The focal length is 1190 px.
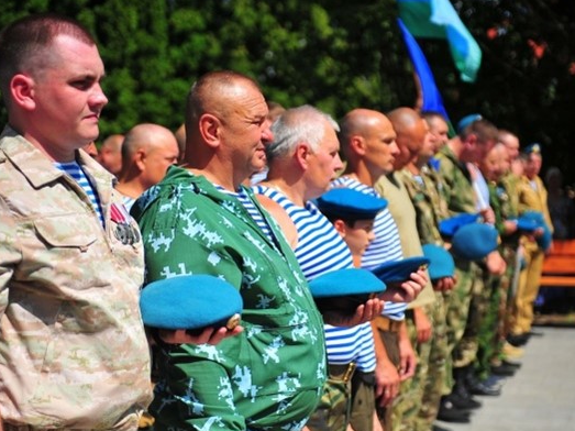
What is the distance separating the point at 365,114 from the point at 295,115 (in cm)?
132

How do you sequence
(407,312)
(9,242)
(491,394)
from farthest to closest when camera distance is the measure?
(491,394)
(407,312)
(9,242)

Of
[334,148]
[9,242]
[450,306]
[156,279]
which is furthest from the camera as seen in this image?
[450,306]

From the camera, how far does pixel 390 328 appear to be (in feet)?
19.7

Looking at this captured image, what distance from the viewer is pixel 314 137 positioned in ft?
15.2

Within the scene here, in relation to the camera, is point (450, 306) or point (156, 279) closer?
point (156, 279)

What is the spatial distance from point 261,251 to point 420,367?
12.5ft

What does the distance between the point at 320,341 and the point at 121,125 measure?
6.95 meters

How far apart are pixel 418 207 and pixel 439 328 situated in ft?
2.85

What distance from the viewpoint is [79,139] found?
2.56 meters

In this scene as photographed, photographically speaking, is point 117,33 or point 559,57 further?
point 559,57

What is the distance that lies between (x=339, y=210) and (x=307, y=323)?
160 centimetres

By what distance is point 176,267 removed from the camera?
10.4 feet

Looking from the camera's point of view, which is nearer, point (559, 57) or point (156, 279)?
point (156, 279)

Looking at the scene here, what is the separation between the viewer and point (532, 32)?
1593 cm

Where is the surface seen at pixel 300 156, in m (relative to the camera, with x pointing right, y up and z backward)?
(0.05, 0.23, -4.60)

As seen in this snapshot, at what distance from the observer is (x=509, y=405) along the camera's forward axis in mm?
9364

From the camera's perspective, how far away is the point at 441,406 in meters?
9.06

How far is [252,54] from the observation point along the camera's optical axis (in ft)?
40.5

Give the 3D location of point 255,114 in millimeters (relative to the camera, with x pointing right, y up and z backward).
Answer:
(-94, 297, -3517)

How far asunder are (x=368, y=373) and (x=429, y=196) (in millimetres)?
2426

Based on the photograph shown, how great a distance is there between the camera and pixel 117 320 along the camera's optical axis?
97.8 inches

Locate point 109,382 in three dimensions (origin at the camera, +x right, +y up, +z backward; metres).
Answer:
(-0.37, -0.35, -2.47)
